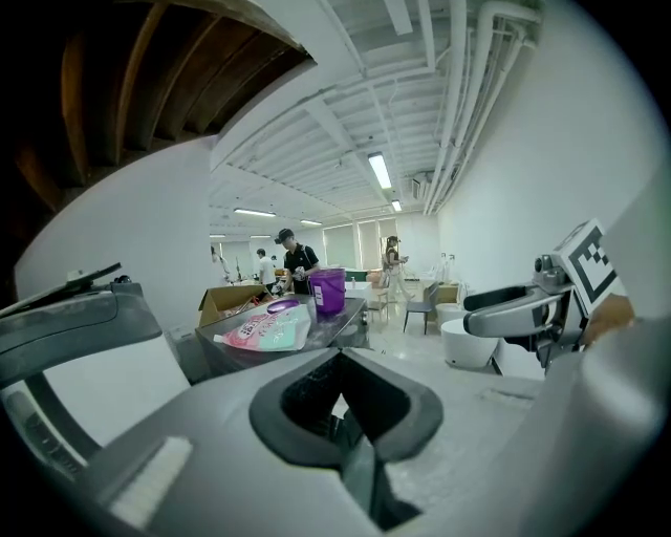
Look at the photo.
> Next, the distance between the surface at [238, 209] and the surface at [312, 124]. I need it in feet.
8.1
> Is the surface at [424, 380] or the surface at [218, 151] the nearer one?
surface at [424, 380]
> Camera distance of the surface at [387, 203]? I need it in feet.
13.5
